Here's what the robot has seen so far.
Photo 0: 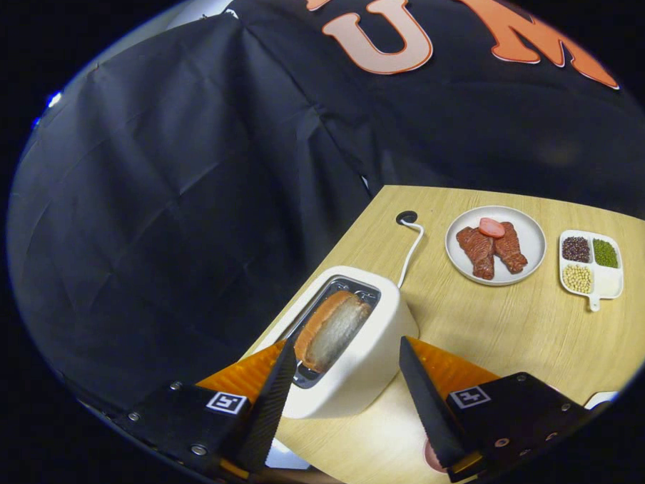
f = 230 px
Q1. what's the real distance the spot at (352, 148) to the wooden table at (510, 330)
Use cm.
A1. Roughly 86.8 cm.

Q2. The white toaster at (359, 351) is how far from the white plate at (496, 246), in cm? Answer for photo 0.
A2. Roughly 33.5 cm.

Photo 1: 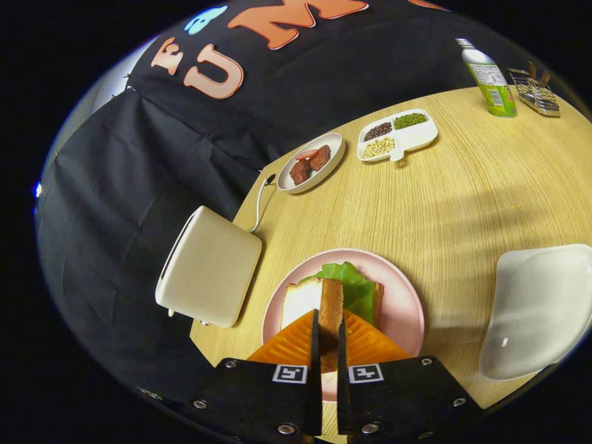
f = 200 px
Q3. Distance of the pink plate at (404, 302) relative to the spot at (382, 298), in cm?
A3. Roughly 2.4 cm.

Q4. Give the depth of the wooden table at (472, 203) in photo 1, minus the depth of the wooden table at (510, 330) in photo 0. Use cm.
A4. -8.0 cm.

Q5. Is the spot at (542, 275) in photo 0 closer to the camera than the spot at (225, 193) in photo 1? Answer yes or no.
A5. Yes.

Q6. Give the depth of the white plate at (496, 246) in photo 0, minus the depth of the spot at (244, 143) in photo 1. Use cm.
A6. -63.6 cm.

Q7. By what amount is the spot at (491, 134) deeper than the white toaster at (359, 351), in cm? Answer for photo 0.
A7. Roughly 24.7 cm.

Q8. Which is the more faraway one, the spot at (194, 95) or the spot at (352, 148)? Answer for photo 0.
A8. The spot at (352, 148).

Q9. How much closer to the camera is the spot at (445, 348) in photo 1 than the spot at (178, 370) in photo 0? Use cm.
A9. 54.5 cm.

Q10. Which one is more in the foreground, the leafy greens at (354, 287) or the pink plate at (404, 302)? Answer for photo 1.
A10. The pink plate.

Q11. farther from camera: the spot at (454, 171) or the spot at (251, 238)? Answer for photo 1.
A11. The spot at (251, 238).

